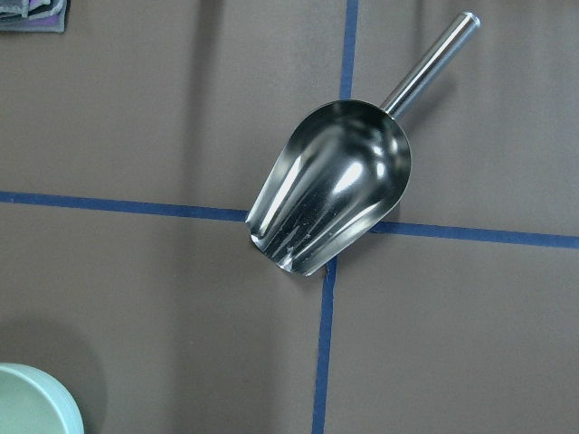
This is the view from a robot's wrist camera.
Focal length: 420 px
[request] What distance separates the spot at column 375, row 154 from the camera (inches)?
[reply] 13.1 in.
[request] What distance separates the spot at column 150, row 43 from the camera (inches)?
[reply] 15.0 in.
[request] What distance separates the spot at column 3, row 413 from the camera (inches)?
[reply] 14.2 in.
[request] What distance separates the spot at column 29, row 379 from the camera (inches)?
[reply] 12.2 in.
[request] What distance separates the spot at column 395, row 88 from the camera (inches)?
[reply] 13.3 in.
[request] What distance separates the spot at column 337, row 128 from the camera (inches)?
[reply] 13.1 in.
